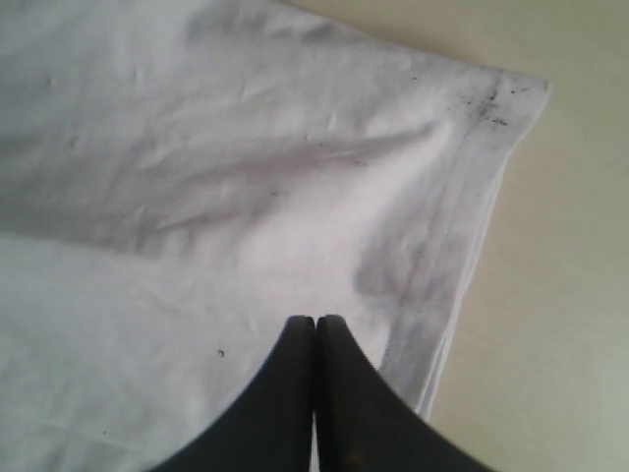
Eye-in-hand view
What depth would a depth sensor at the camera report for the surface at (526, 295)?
Close to 21.4 centimetres.
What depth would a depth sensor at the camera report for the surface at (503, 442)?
Close to 21.7 centimetres.
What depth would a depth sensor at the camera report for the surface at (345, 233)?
Close to 21.1 centimetres.
